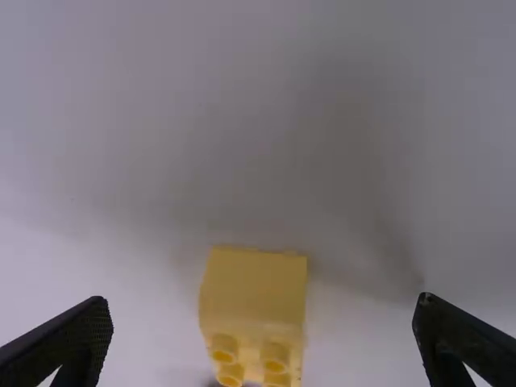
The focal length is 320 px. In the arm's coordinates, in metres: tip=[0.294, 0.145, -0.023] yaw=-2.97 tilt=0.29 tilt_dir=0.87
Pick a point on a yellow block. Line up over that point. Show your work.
Yellow block: at (254, 282)
Where the gripper would land: (261, 313)
Gap right in the image: about -0.003 m
Gap up in the image: about 0.008 m
Image right, in the arm's axes = (cos(yaw), sin(yaw)) = (cos(-2.97), sin(-2.97)) = (-0.985, -0.171)
Image up, in the arm's axes = (-sin(yaw), cos(yaw)) = (0.171, -0.985)
Move = gap right * image right + gap up * image up = -0.003 * (-0.985, -0.171) + 0.008 * (0.171, -0.985) = (0.004, -0.007) m
New position = tip + move = (0.294, 0.145) + (0.004, -0.007) = (0.298, 0.138) m
Length of the move = sqrt(0.004^2 + (-0.007)^2) = 0.008 m
Lined up already (within 0.02 m)? 0.008 < 0.02, so yes
